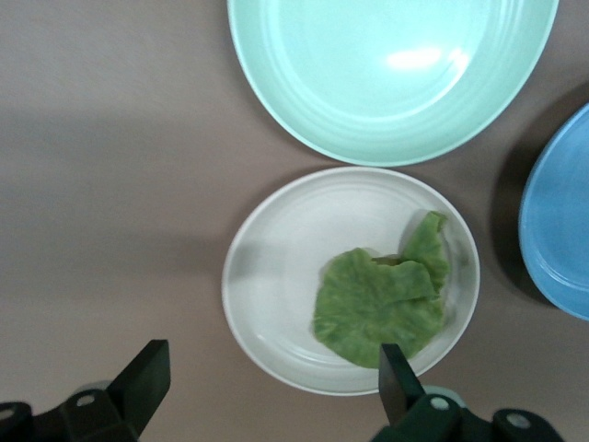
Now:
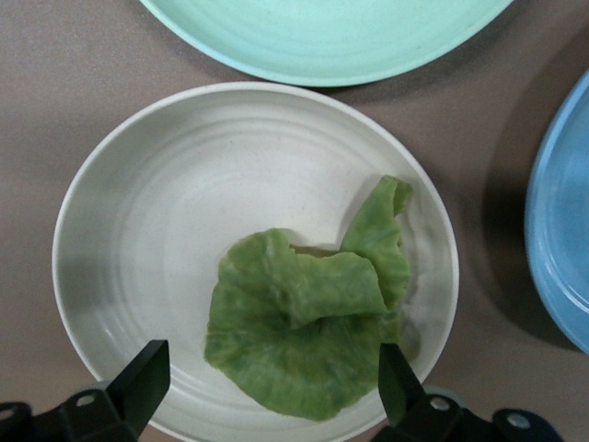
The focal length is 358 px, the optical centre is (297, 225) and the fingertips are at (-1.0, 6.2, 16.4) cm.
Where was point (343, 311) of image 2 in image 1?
[407, 297]
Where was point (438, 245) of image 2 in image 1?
[465, 251]
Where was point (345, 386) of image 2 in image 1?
[407, 345]
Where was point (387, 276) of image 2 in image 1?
[435, 273]
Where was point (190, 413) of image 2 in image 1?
[304, 373]
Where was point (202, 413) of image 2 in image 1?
[311, 372]
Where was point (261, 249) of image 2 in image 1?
[350, 261]
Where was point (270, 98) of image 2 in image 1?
[357, 173]
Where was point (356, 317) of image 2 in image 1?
[414, 299]
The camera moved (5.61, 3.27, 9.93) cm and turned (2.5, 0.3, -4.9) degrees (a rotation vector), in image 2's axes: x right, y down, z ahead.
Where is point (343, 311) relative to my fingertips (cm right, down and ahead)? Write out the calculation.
Same point in image 1: (407, 297)
Lens distortion: small
Corrected for the turn = (407, 297) rotated by (-2.5, -0.3, 4.9) degrees = (399, 322)
Parallax in x = 399 − 343 = 56 px
Pixels from centre = 399 − 297 = 102 px
Depth = (focal length × move right − pixels from centre × move ahead) / parallax = (358 × 5.61 − 102 × 9.93) / 56 = (2008.38 − 1012.86) / 56 = 995.52 / 56 = 17.8 cm
Right of the camera = (x − centre x) × depth / focal length = (343 − 297) × 17.8 / 358 = 2.3 cm
Down from the camera = (y − centre y) × depth / focal length = (311 − 225) × 17.8 / 358 = 4.3 cm
Offset = (right, down, depth) − fingertips = (2.3, 4.3, 17.8) − (-1.0, 6.2, 16.4) = (3.3, -1.9, 1.4) cm
Would the fingertips close on that exact spot? no
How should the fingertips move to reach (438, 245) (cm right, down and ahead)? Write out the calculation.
Same point in image 1: (465, 251)
Lens distortion: small
Corrected for the turn = (465, 251) rotated by (-2.5, -0.3, 4.9) degrees = (460, 281)
Parallax in y = 281 − 245 = 36 px
Pixels from centre = 281 − 225 = 56 px
Depth = (focal length × move down − pixels from centre × move ahead) / parallax = (358 × 3.27 − 56 × 9.93) / 36 = (1170.66 − 556.08) / 36 = 614.58 / 36 = 17.1 cm
Right of the camera = (x − centre x) × depth / focal length = (438 − 297) × 17.1 / 358 = 6.7 cm
Down from the camera = (y − centre y) × depth / focal length = (245 − 225) × 17.1 / 358 = 1.0 cm
Offset = (right, down, depth) − fingertips = (6.7, 1.0, 17.1) − (-1.0, 6.2, 16.4) = (7.7, -5.2, 0.7) cm
Would the fingertips close on that exact spot? no
